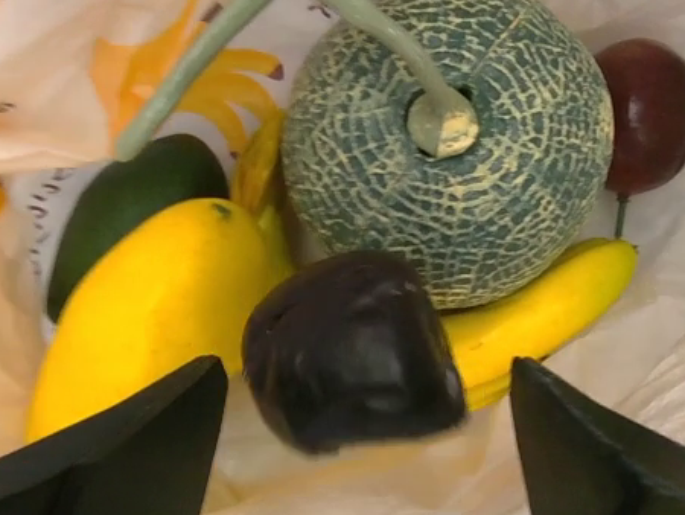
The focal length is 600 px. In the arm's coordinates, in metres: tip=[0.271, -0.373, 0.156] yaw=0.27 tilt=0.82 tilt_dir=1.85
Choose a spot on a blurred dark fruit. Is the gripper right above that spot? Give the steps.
Blurred dark fruit: at (350, 349)
Spot straight below the gripper: (365, 368)
Error right in the picture ≈ -0.001 m
Error up in the picture ≈ 0.009 m
Picture right, in the arm's axes = (cos(yaw), sin(yaw)) = (cos(0.27), sin(0.27)) = (0.964, 0.267)
Picture up, in the arm's axes = (-sin(yaw), cos(yaw)) = (-0.267, 0.964)
Move = error right * picture right + error up * picture up = -0.001 * (0.964, 0.267) + 0.009 * (-0.267, 0.964) = (-0.003, 0.008) m
Goal = tip + move = (0.271, -0.373) + (-0.003, 0.008) = (0.268, -0.365) m
Length of the move = sqrt((-0.003)^2 + 0.008^2) = 0.009 m
Lined up (within 0.02 m)? 0.009 < 0.02, so yes
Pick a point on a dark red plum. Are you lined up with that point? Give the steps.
Dark red plum: at (650, 113)
Spot straight below the gripper: (365, 368)
Error right in the picture ≈ 0.109 m
Error up in the picture ≈ 0.085 m
Picture right, in the arm's axes = (cos(yaw), sin(yaw)) = (cos(0.27), sin(0.27)) = (0.964, 0.267)
Picture up, in the arm's axes = (-sin(yaw), cos(yaw)) = (-0.267, 0.964)
Move = error right * picture right + error up * picture up = 0.109 * (0.964, 0.267) + 0.085 * (-0.267, 0.964) = (0.082, 0.111) m
Goal = tip + move = (0.271, -0.373) + (0.082, 0.111) = (0.353, -0.262) m
Length of the move = sqrt(0.082^2 + 0.111^2) = 0.138 m
Lined up (within 0.02 m)? 0.138 >= 0.02, so no
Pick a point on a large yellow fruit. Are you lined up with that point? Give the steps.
Large yellow fruit: at (152, 303)
Spot straight below the gripper: (365, 368)
Error right in the picture ≈ -0.067 m
Error up in the picture ≈ 0.013 m
Picture right, in the arm's axes = (cos(yaw), sin(yaw)) = (cos(0.27), sin(0.27)) = (0.964, 0.267)
Picture up, in the arm's axes = (-sin(yaw), cos(yaw)) = (-0.267, 0.964)
Move = error right * picture right + error up * picture up = -0.067 * (0.964, 0.267) + 0.013 * (-0.267, 0.964) = (-0.068, -0.005) m
Goal = tip + move = (0.271, -0.373) + (-0.068, -0.005) = (0.203, -0.378) m
Length of the move = sqrt((-0.068)^2 + (-0.005)^2) = 0.068 m
Lined up (within 0.02 m)? 0.068 >= 0.02, so no
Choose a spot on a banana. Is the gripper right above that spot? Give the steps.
Banana: at (548, 314)
Spot straight below the gripper: (365, 368)
Error right in the picture ≈ 0.064 m
Error up in the picture ≈ 0.007 m
Picture right, in the arm's axes = (cos(yaw), sin(yaw)) = (cos(0.27), sin(0.27)) = (0.964, 0.267)
Picture up, in the arm's axes = (-sin(yaw), cos(yaw)) = (-0.267, 0.964)
Move = error right * picture right + error up * picture up = 0.064 * (0.964, 0.267) + 0.007 * (-0.267, 0.964) = (0.060, 0.024) m
Goal = tip + move = (0.271, -0.373) + (0.060, 0.024) = (0.331, -0.349) m
Length of the move = sqrt(0.060^2 + 0.024^2) = 0.065 m
Lined up (within 0.02 m)? 0.065 >= 0.02, so no
